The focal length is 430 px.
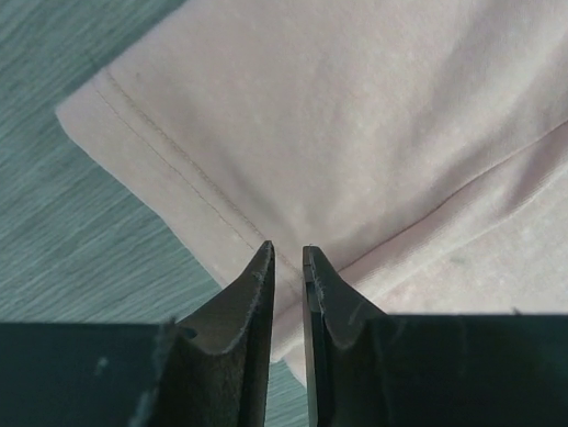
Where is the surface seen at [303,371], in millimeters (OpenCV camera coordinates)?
(9, 73, 203)

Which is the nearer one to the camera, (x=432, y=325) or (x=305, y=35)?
(x=432, y=325)

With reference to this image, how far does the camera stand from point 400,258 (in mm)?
169

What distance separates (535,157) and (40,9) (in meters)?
0.177

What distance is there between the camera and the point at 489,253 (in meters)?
0.166

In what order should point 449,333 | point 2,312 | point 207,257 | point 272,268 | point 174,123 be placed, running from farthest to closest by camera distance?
point 2,312 > point 207,257 > point 174,123 > point 272,268 > point 449,333

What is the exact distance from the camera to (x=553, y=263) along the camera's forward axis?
0.543ft

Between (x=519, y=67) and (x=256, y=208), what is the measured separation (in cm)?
10.4

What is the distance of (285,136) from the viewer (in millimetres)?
154

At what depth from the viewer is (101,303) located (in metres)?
0.198

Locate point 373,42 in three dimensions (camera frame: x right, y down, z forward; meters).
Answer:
(0.029, -0.056, 0.137)

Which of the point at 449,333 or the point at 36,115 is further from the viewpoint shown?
the point at 36,115

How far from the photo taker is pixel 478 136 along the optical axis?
0.480ft

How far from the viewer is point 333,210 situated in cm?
16.5

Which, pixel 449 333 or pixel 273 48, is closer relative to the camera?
pixel 449 333

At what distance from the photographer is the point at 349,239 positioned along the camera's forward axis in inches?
6.70

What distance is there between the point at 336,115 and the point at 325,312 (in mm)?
82

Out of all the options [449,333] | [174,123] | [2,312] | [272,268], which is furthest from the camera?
[2,312]

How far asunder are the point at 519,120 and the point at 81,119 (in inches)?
6.03

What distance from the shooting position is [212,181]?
165 millimetres

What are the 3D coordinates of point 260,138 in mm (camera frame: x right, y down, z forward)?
(-8, -27, 155)

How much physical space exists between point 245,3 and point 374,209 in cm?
8.5

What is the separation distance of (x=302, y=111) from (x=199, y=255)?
7.4 cm
